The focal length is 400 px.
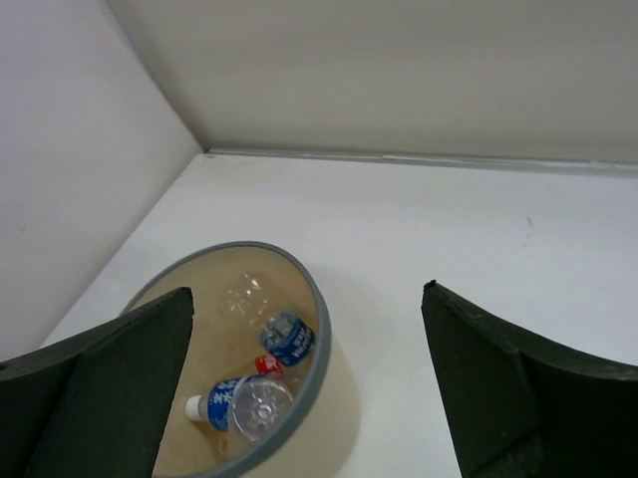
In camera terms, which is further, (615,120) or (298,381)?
(615,120)

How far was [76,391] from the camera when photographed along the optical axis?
0.257ft

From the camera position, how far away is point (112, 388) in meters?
0.09

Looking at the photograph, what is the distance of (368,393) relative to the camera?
54.1cm

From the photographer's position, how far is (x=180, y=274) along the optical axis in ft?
1.48

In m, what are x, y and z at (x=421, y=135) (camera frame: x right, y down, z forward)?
(0.205, -0.217, 0.806)

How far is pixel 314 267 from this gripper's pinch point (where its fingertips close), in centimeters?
56.0

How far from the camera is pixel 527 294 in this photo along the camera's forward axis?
0.56m

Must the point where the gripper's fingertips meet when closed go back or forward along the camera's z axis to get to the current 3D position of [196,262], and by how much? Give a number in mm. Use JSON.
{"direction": "forward", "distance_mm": 299}

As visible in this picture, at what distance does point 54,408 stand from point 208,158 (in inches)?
40.44

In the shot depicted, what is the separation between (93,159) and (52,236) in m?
0.18

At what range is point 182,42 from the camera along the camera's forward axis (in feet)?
2.86

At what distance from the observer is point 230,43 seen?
2.701 feet

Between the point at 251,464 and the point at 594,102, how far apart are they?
27.64 inches

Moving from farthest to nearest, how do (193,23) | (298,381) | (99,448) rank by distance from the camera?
(193,23), (298,381), (99,448)

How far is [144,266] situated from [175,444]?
495 mm

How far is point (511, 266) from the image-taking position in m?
0.60

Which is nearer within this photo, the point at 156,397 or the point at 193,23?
the point at 156,397

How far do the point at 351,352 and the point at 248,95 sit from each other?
2.099 ft

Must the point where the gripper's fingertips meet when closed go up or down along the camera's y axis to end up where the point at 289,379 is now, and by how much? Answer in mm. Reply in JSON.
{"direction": "down", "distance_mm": 145}

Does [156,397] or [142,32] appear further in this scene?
[142,32]

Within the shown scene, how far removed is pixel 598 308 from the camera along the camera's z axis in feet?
1.72

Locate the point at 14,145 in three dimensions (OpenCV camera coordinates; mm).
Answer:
(-571, -179, 725)

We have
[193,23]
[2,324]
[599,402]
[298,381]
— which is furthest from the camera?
[193,23]

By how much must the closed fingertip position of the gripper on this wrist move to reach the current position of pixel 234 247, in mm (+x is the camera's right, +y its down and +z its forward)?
(-90, -13, 288)

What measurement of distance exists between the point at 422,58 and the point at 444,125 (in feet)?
0.46

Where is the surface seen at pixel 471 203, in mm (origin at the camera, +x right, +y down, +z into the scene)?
(266, -68, 698)
